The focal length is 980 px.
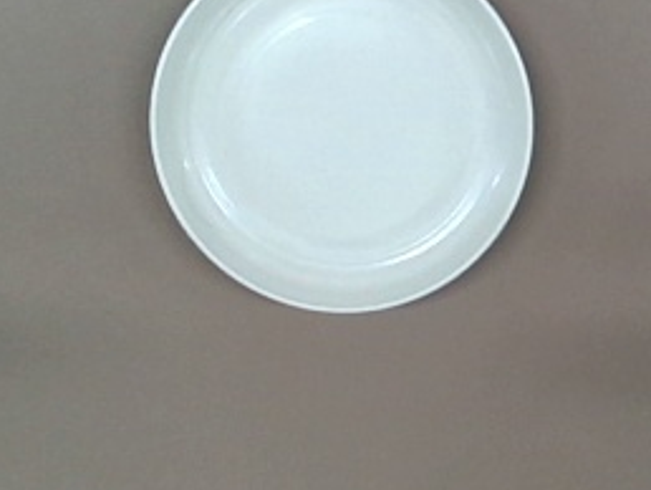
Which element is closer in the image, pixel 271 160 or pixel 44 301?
pixel 271 160

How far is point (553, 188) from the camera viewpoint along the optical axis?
20.74 inches

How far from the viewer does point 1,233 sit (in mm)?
569

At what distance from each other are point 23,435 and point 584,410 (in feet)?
1.076

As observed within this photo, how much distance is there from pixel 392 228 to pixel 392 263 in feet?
0.064

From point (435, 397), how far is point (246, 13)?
0.786ft

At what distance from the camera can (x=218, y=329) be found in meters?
0.570

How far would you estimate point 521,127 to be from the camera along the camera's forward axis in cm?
50.1

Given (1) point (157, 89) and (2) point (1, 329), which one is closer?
(1) point (157, 89)

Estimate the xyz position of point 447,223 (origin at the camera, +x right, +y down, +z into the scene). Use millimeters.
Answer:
(67, -12, 531)

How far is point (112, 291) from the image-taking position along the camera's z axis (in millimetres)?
571

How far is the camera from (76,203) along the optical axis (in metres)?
0.560

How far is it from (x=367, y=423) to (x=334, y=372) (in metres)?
0.036

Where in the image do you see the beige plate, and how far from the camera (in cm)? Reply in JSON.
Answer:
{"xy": [344, 122], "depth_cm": 52.7}

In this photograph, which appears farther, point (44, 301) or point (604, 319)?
point (44, 301)

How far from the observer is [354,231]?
0.542 metres

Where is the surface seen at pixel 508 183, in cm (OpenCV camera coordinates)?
(9.8, -3.3, 51.2)

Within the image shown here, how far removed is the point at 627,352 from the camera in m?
0.546
